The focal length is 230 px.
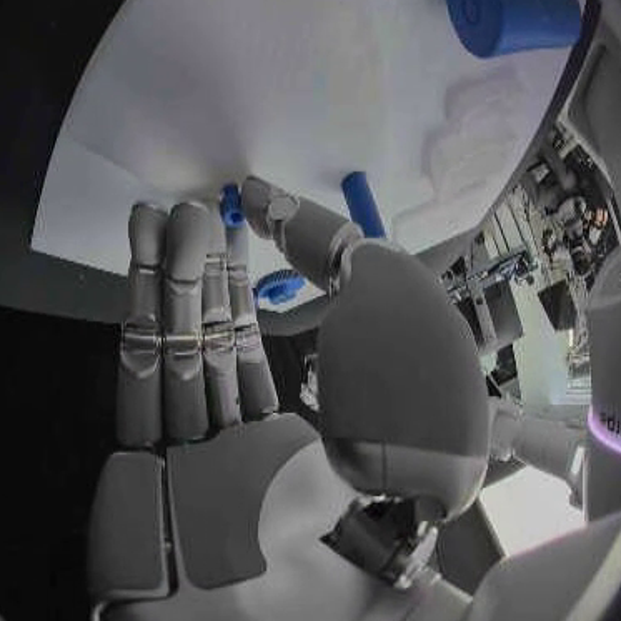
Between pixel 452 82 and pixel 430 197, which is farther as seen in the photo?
pixel 430 197

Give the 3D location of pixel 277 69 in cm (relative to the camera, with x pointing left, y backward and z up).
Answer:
(1.0, -6.3, 7.2)

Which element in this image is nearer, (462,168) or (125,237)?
(125,237)

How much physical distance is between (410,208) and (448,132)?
83 mm

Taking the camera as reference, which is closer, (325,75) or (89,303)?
(325,75)

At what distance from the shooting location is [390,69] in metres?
0.07

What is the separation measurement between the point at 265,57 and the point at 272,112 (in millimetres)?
21

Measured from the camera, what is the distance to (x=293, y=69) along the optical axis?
2.55 inches

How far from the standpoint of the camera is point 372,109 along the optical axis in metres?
0.09

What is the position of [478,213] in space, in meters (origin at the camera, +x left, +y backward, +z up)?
(-0.241, -0.258, 0.102)

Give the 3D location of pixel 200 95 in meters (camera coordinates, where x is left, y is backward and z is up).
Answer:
(0.039, -0.060, 0.063)

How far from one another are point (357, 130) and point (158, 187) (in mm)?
106

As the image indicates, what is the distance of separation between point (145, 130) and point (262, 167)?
5.9 centimetres

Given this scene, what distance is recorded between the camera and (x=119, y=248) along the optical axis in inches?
4.73

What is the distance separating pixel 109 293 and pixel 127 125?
0.20 metres

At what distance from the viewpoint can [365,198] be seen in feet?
0.38

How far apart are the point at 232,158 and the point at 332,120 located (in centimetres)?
5.0

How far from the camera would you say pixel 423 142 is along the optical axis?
12.0cm

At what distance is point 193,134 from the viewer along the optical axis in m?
0.07

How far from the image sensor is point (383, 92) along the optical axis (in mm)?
84

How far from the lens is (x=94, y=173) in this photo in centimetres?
6.3

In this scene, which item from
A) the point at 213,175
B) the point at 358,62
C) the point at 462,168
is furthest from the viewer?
the point at 462,168

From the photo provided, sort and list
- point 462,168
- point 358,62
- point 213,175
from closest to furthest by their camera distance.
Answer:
1. point 358,62
2. point 213,175
3. point 462,168
